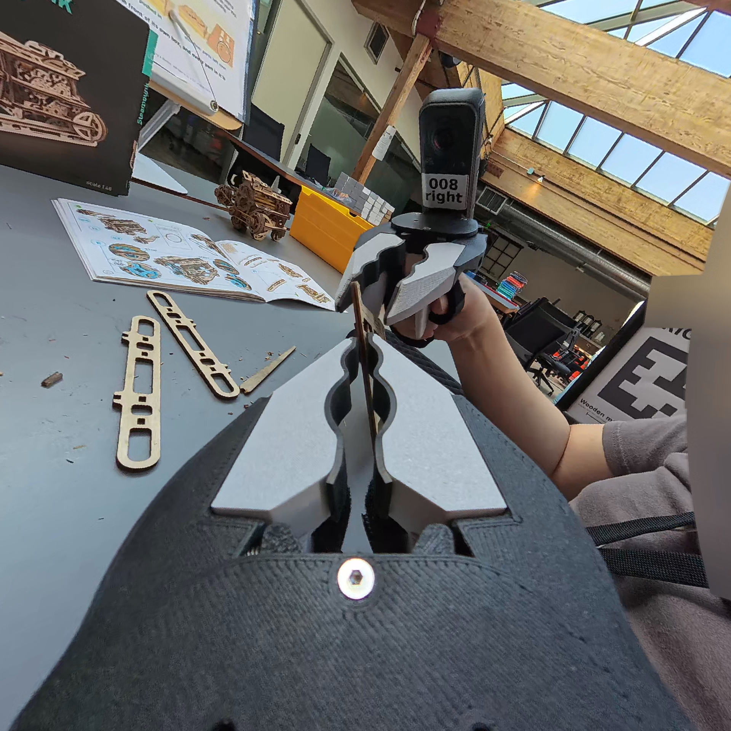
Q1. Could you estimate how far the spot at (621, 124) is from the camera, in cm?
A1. 329.5cm

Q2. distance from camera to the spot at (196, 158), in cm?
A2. 416.2cm

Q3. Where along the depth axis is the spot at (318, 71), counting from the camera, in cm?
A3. 452.5cm

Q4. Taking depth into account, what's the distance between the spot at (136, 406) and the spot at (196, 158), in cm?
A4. 535.2cm

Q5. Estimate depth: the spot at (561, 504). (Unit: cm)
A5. 6.5cm

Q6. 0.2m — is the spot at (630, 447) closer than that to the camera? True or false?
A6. False

